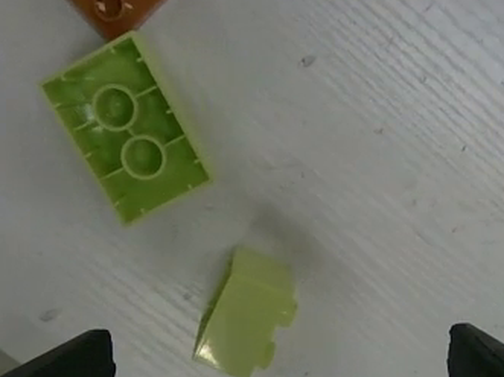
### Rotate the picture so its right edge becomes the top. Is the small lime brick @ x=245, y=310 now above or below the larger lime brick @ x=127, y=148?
above

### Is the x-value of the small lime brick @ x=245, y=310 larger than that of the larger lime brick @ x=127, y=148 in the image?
yes

